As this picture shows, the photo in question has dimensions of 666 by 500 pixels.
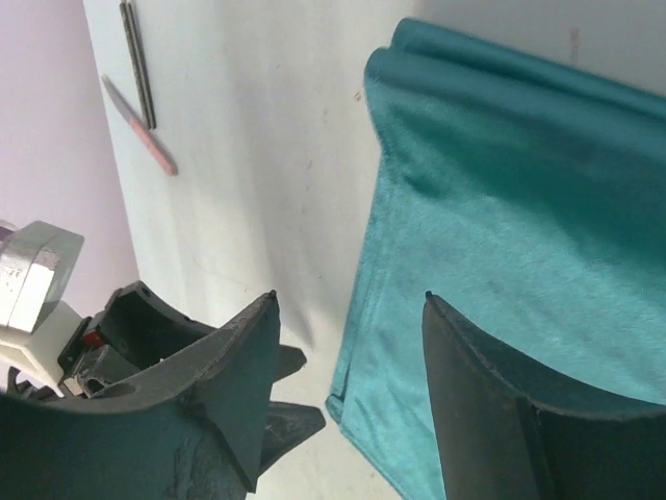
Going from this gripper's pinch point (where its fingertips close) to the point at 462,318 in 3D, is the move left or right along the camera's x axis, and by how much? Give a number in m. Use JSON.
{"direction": "right", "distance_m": 0.029}

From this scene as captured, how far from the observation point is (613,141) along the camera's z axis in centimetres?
13.0

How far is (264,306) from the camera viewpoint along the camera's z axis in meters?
0.130

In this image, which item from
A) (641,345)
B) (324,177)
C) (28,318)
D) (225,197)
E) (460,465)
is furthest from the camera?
(225,197)

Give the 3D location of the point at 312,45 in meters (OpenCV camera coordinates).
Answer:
(-0.010, -0.108, 0.237)

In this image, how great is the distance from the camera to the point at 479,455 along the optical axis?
0.272 ft

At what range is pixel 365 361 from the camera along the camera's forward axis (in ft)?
0.867

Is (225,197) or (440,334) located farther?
(225,197)

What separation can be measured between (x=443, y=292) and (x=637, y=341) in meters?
0.080

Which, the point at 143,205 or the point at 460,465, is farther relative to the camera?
the point at 143,205

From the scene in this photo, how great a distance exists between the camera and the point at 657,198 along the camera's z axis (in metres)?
0.124

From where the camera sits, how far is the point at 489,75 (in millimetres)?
158

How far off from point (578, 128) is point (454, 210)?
0.060 meters

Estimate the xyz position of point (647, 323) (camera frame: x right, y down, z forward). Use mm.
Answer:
(99, 23, 135)

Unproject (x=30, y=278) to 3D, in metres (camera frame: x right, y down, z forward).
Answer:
(-0.134, 0.013, 0.204)

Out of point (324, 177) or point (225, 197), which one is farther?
point (225, 197)

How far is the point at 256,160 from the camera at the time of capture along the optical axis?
0.315 meters

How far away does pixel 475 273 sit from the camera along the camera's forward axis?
0.185 meters

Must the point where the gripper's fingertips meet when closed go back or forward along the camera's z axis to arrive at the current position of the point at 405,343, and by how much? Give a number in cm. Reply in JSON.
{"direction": "forward", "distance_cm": 8.3}

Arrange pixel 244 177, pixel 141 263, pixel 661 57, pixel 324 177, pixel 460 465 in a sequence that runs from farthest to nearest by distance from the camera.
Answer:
1. pixel 141 263
2. pixel 244 177
3. pixel 324 177
4. pixel 661 57
5. pixel 460 465

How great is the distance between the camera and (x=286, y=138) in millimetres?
277

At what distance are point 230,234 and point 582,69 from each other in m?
0.298

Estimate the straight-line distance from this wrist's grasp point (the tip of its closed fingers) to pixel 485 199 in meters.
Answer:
0.069

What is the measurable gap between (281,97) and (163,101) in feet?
0.686

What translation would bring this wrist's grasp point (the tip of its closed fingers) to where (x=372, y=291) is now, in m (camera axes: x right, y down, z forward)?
(0.016, 0.005, 0.095)

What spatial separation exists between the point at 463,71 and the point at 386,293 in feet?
0.379

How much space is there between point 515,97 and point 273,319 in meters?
0.111
